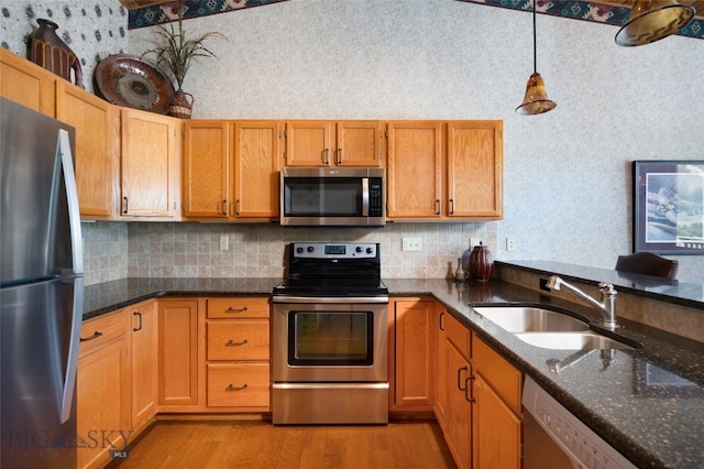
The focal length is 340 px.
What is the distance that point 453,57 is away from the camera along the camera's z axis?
2.83 m

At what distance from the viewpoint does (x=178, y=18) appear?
110 inches

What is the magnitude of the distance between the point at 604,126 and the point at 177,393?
3.89 metres

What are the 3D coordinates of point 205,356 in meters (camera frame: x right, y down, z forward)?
(-0.96, 0.80, 2.22)

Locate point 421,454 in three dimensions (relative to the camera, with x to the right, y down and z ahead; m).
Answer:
(0.40, 1.27, 1.96)

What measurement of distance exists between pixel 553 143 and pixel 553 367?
2.50m

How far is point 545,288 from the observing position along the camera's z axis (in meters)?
2.02

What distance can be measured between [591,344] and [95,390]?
228 centimetres

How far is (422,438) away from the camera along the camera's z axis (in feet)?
6.89

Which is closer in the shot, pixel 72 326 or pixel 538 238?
pixel 72 326

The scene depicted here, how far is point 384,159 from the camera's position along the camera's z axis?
247 centimetres

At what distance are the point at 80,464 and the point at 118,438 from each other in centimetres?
24

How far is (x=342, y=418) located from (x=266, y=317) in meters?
0.82

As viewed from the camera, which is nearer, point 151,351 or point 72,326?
point 72,326

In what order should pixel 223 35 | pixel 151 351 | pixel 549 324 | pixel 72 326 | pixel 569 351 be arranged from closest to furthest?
pixel 569 351
pixel 72 326
pixel 549 324
pixel 151 351
pixel 223 35

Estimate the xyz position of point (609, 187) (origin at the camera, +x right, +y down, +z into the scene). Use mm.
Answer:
(2188, -397, 2869)

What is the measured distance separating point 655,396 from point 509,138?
97.2 inches

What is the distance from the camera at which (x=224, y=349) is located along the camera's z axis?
2.22 m

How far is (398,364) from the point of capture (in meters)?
2.24

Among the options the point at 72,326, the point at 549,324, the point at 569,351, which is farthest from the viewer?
the point at 549,324

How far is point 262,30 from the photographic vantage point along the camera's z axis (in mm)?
2805

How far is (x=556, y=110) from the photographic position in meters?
2.86

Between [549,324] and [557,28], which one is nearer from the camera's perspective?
[549,324]
